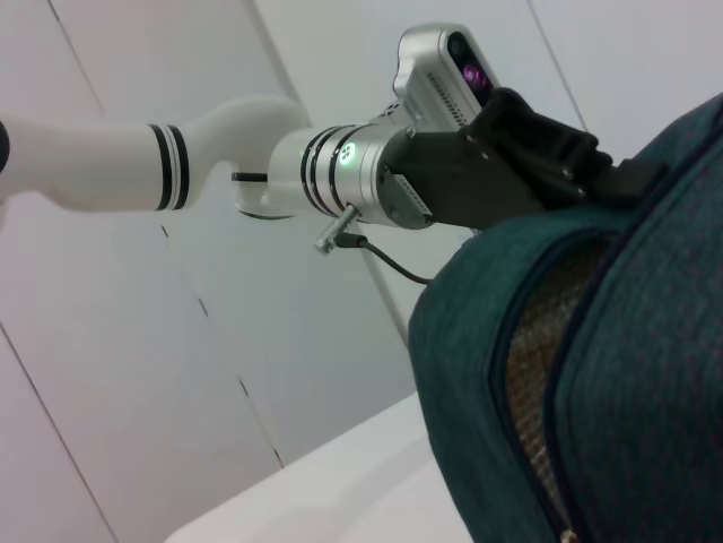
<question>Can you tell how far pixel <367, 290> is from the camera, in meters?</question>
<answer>1.335 m</answer>
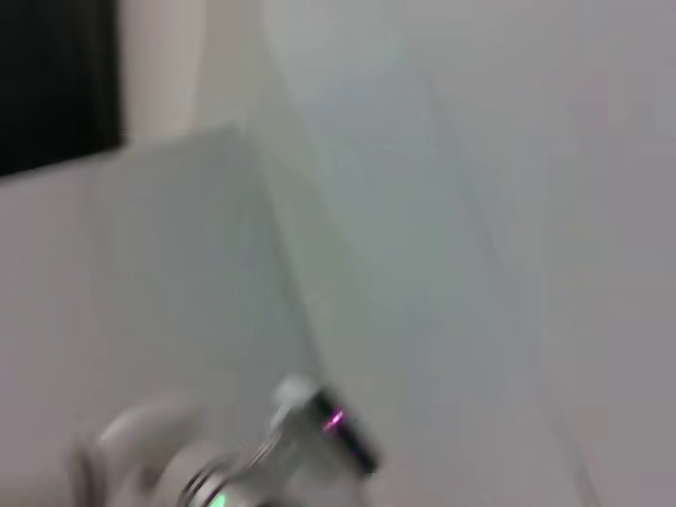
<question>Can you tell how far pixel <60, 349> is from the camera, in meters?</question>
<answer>1.278 m</answer>
